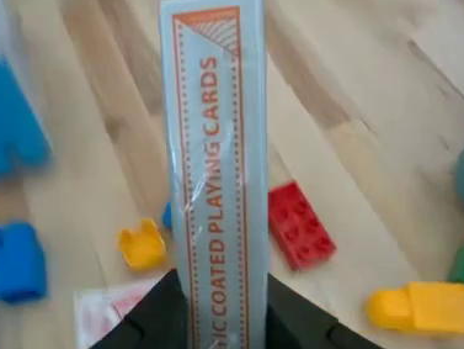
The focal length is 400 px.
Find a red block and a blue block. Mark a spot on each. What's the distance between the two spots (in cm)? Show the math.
Red block: at (308, 247), depth ≈ 29.0 cm
Blue block: at (17, 278), depth ≈ 28.9 cm
Offset in the image plane ≈ 21.1 cm
Depth offset = 29.0 − 28.9 = 0.1 cm
Straight-line distance = √(offset in the image plane² + depth offset²) = √(21.1² + 0.1²) = 21.1 cm
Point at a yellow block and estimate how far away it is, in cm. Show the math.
Position in the image: (428, 308)
Opposite edges: (422, 283), (422, 332)
Span in the image = 332 − 283 = 49 px
Physical span ≈ 3.2 cm
Depth = focal length × physical span / span in the image = 400 × 3.2 / 49 = 26.1 cm
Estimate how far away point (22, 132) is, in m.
0.33
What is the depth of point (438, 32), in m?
0.39
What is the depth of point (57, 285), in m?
0.32
